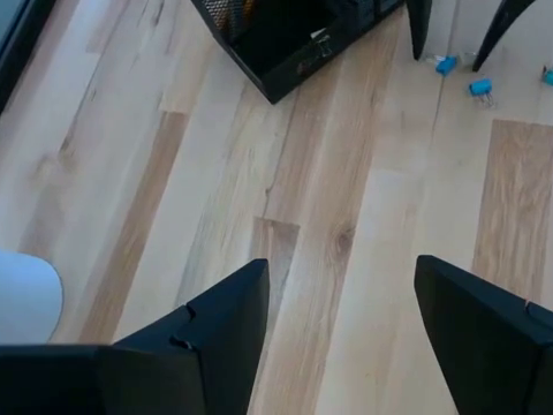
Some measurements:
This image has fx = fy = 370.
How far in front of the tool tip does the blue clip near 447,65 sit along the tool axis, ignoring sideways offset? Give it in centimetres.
23.8

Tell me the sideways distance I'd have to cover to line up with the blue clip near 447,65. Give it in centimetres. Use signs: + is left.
-10.4

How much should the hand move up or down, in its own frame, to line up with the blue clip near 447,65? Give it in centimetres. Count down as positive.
-6.4

